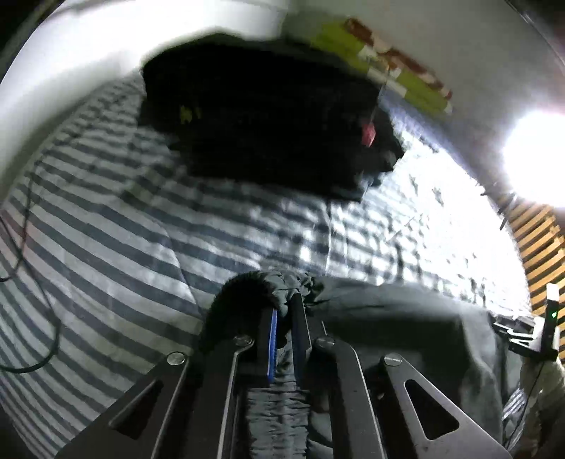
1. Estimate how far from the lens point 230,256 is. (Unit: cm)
15.4 centimeters
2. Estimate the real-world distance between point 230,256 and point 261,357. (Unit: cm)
9.2 centimeters
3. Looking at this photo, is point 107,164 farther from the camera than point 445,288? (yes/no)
no
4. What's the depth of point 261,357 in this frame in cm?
7.3 centimeters
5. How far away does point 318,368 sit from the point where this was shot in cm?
7.4 centimeters
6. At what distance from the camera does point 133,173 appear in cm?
15.8 centimeters
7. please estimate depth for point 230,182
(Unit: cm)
18.5 centimeters
